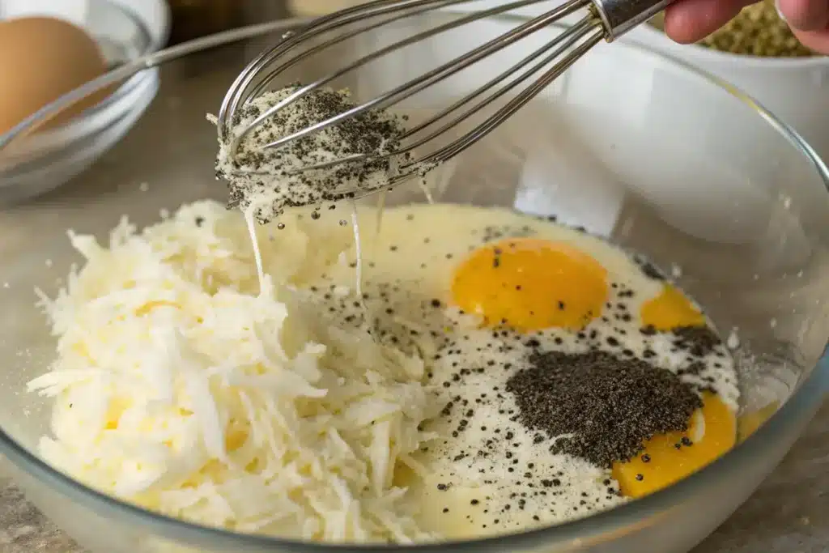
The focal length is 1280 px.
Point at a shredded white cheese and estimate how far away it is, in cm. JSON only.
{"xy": [228, 387], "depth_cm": 29.0}
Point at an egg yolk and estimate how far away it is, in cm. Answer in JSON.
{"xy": [531, 284], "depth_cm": 34.9}
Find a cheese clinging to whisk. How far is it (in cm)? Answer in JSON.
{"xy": [292, 159], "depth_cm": 28.9}
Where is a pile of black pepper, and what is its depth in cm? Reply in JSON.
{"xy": [599, 404], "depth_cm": 30.7}
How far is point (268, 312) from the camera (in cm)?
30.4
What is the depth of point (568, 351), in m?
0.339
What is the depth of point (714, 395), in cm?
32.4
